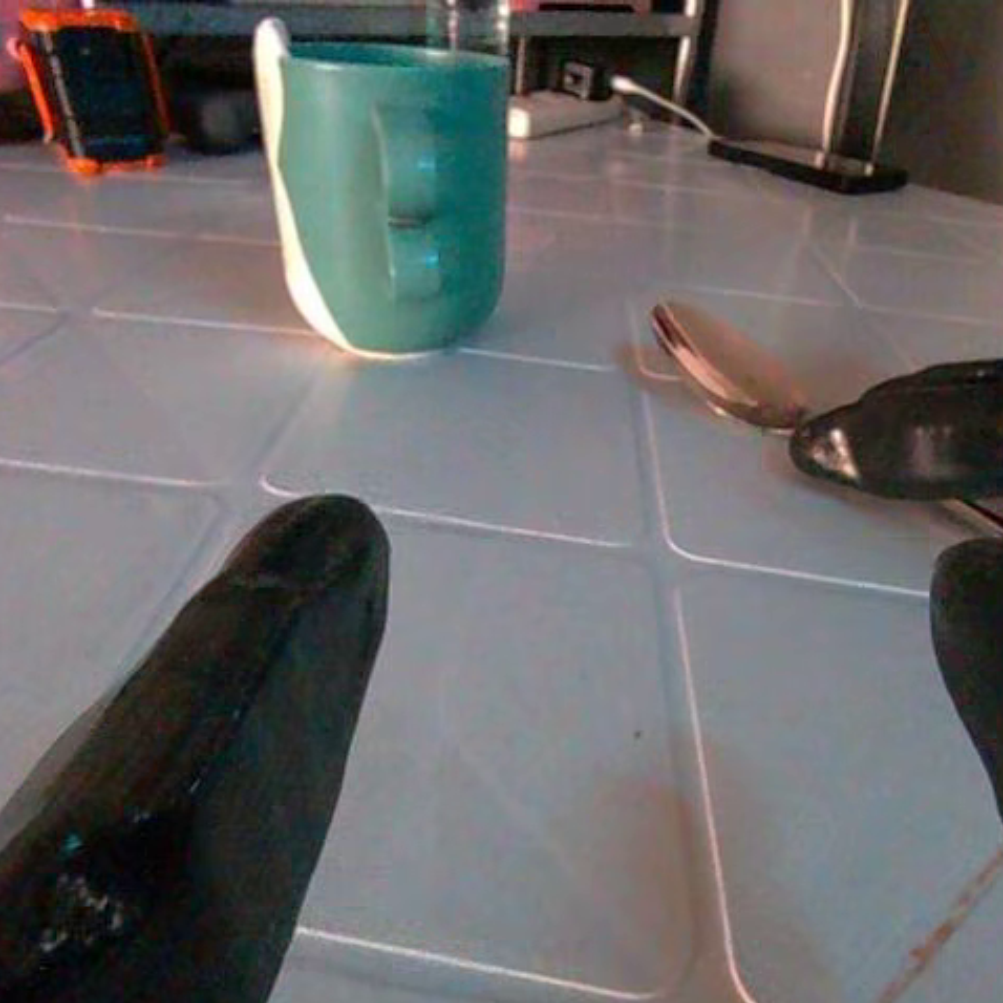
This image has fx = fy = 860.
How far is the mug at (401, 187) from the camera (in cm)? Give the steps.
Real size ~ 7.6 cm
Edges: (270, 185), (507, 190)
Size in pixels = sqrt((507 - 270)**2 + (190 - 185)**2) = 237 px
Depth = focal length * real size / size in pixels = 860 * 7.6 / 237 = 27.6 cm
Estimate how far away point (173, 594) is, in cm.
18.5
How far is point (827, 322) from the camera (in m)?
0.361
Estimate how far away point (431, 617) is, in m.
0.184
